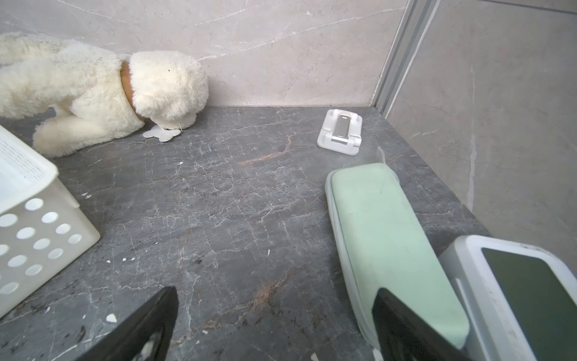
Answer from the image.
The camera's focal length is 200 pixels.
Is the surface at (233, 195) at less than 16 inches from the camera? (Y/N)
Y
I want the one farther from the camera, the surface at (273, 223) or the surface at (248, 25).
the surface at (248, 25)
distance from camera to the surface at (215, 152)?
11.8 inches
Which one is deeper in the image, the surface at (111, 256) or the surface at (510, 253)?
the surface at (111, 256)
